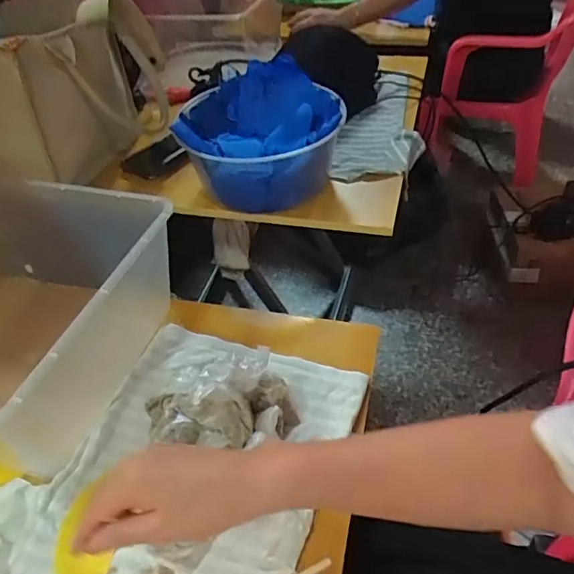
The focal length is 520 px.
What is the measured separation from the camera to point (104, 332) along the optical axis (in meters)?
0.613

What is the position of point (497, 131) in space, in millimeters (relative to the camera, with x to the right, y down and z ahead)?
(717, -530, 1784)

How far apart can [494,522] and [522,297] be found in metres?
1.007

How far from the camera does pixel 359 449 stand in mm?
366

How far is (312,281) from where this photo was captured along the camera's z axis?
56.31 inches

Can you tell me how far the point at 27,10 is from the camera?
0.798m

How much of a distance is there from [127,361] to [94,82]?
0.399 metres

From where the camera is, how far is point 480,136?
1780mm

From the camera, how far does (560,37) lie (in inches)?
53.29

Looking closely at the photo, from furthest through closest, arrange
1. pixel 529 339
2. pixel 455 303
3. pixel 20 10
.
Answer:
pixel 455 303
pixel 529 339
pixel 20 10

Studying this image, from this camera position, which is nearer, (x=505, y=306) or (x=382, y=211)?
(x=382, y=211)

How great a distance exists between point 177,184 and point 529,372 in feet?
2.836

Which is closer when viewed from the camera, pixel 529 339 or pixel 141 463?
pixel 141 463

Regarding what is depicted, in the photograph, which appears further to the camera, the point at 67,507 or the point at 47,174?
the point at 47,174

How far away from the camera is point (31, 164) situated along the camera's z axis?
0.738m

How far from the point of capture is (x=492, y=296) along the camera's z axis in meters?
1.332

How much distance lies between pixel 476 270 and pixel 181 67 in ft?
2.921

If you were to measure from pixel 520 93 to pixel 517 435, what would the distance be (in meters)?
1.472

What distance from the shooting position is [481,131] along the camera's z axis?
1756 millimetres

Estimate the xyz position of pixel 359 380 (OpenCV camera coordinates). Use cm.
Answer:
(7.6, 9.8, 54.8)

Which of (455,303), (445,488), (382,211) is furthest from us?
(455,303)

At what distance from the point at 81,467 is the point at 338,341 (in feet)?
0.983

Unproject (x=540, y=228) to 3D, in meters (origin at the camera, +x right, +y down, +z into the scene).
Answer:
(0.601, -0.139, 1.242)
